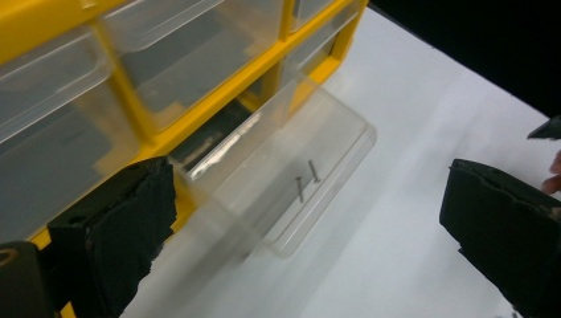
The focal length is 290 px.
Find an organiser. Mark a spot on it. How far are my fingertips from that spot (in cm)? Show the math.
Where the fingertips would meet: at (306, 164), depth ≈ 11.2 cm
Organiser: at (267, 179), depth ≈ 29.4 cm
Ahead = object depth − fingertip depth = 29.4 − 11.2 = 18.2 cm
Right of the fingertips ≈ -2.3 cm
Down from the fingertips ≈ 1.9 cm
Straight-line distance = √(ahead² + right² + down²) = √(18.2² + (-2.3)² + 1.9²) = 18.4 cm
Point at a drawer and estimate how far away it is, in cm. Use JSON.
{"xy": [188, 41], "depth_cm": 14.0}
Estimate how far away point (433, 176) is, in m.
0.324
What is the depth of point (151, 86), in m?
0.138
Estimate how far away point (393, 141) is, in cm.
33.7
